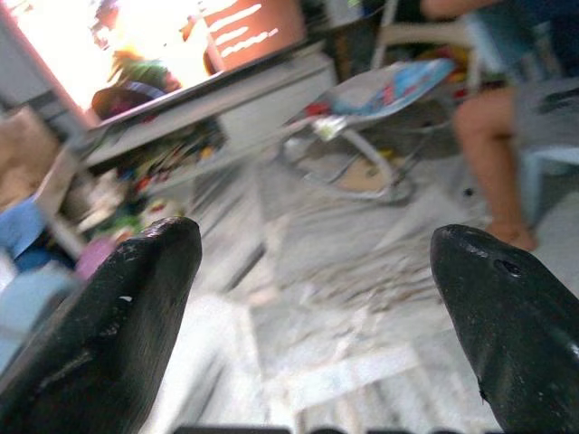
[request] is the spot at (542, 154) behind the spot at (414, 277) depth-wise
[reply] Nope.
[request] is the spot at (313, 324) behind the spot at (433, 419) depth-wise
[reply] Yep.
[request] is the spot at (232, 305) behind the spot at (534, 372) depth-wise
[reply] Yep.
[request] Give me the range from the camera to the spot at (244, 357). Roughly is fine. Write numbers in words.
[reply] Ninety-eight centimetres.
